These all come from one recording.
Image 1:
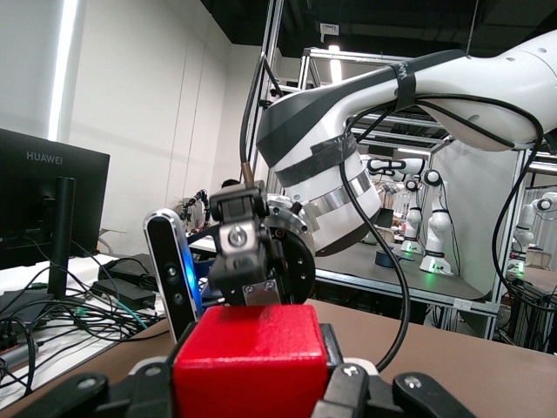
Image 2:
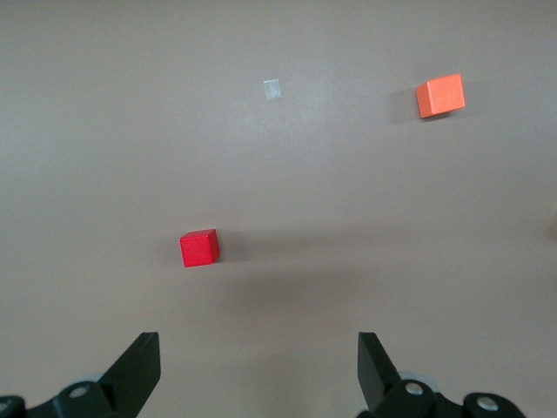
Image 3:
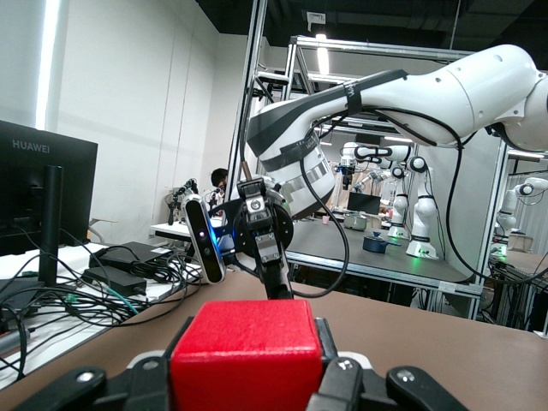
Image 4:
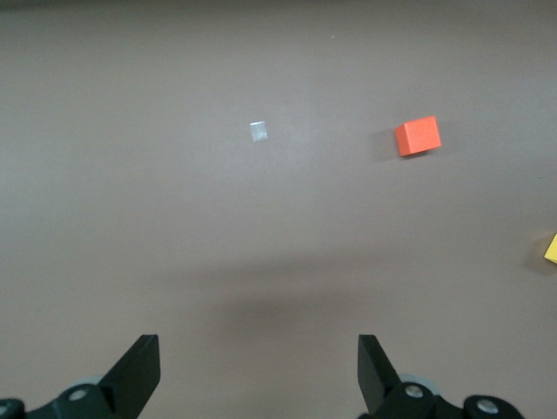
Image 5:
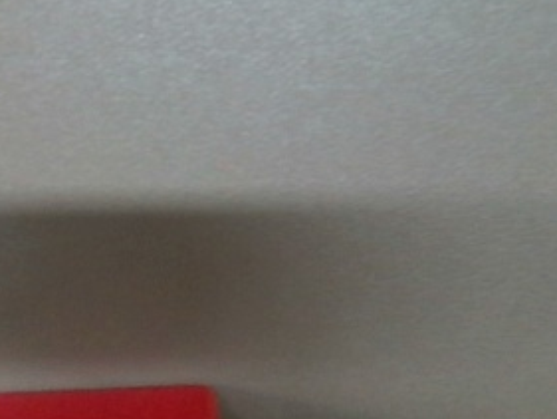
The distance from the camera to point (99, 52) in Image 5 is 13.6 centimeters.
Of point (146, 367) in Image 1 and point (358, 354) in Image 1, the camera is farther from point (358, 354) in Image 1.
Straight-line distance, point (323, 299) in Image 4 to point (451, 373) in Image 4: 26.7 centimeters.
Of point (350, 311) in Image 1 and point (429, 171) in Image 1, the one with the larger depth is point (429, 171) in Image 1.
